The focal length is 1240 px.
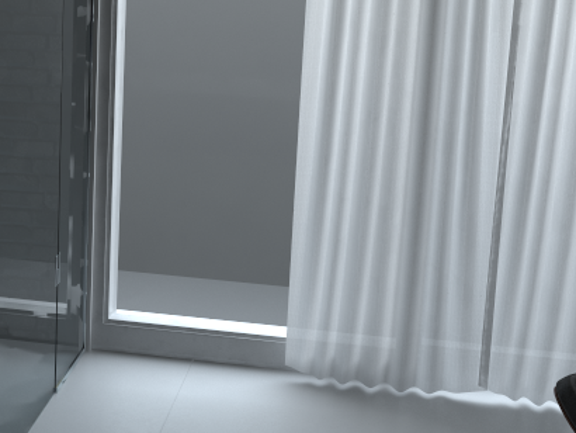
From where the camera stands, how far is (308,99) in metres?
3.75

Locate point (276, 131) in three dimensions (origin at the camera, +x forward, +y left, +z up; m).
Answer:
(3.91, 0.04, 0.27)

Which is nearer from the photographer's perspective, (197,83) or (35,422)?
(35,422)

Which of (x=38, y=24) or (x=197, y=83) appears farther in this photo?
(x=197, y=83)

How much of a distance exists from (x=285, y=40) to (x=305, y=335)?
36.4 inches

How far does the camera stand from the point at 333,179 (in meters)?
3.84

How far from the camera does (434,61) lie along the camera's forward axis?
12.0ft

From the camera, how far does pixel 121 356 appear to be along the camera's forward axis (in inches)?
161

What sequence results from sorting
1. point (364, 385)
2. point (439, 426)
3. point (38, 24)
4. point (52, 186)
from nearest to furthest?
point (38, 24) < point (52, 186) < point (439, 426) < point (364, 385)

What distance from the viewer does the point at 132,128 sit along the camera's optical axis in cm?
396

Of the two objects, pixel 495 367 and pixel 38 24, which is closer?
pixel 38 24

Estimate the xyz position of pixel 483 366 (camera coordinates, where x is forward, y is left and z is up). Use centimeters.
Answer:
(393, -60, -46)

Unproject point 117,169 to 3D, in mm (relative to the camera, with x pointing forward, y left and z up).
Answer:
(4006, 555, 153)

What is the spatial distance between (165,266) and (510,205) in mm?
1126

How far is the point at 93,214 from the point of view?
13.0 feet

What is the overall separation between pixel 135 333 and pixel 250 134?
767 mm

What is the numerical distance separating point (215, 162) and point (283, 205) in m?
0.26

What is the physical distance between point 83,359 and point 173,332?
30cm

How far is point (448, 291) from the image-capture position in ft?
12.8

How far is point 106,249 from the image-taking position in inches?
159

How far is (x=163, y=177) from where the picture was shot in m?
4.00

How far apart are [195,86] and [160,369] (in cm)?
91

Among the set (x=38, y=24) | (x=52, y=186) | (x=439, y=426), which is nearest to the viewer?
(x=38, y=24)
